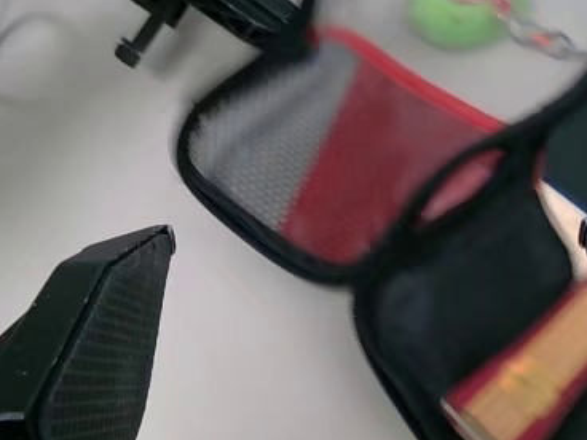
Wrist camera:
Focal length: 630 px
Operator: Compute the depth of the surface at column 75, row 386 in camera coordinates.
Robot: 6.9 cm
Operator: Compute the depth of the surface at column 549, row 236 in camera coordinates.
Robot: 27.5 cm
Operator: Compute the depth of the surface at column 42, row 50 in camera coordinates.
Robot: 36.7 cm
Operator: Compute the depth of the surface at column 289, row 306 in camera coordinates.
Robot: 27.7 cm
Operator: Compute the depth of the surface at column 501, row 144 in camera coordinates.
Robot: 29.6 cm
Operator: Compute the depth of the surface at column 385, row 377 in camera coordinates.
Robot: 25.6 cm
